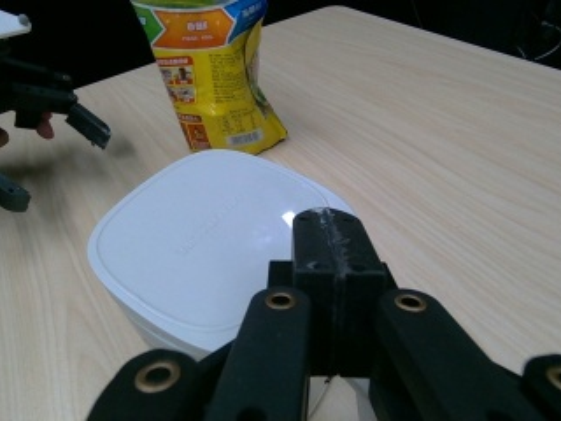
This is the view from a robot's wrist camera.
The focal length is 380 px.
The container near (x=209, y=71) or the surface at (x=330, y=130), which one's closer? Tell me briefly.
The container near (x=209, y=71), by the look of it.

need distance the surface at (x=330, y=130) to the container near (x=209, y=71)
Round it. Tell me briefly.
It comes to 13 cm.

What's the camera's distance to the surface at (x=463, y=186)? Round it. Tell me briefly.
Approximately 30 cm.

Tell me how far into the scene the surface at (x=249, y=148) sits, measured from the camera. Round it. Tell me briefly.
Depth: 35 cm.

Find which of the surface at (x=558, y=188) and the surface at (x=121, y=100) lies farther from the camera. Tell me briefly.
I'd go with the surface at (x=121, y=100).

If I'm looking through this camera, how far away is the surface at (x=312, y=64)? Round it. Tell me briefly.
The surface at (x=312, y=64) sits about 49 cm away.

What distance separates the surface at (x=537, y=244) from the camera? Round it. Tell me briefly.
Looks like 25 cm.

